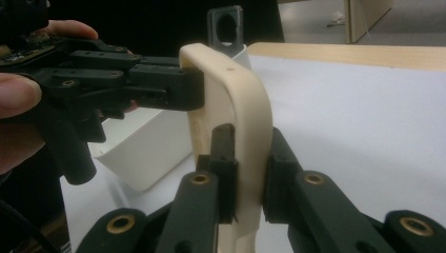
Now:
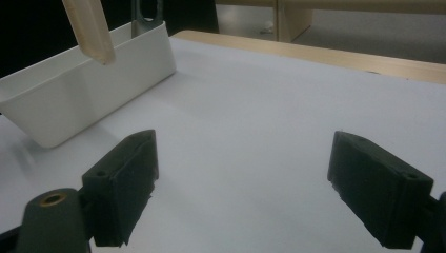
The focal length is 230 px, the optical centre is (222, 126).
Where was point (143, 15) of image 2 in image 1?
[220, 39]
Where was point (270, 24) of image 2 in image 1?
[339, 15]
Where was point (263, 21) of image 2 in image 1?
[330, 12]
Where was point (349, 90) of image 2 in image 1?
out of view
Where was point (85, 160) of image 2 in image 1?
hidden
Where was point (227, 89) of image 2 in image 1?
[327, 118]
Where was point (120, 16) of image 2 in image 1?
[187, 34]
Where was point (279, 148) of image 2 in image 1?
[433, 215]
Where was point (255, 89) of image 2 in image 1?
[366, 117]
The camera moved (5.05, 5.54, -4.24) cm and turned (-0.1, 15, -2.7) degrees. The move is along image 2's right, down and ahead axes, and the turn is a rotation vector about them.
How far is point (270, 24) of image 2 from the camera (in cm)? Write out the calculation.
In image 1: (339, 15)
Lens distortion: small
Without the rotation = (339, 15) rotated by (0.1, -15, 2.7) degrees = (275, 28)
Parallax in x = 275 - 270 = 5 px, too small to triangulate
Depth by eye ≈ 229.0 cm
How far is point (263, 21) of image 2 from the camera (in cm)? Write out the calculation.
In image 1: (330, 12)
Lens distortion: small
Without the rotation = (330, 12) rotated by (0.1, -15, 2.7) degrees = (268, 24)
Parallax in x = 268 - 263 = 5 px, too small to triangulate
Depth by eye ≈ 239.0 cm
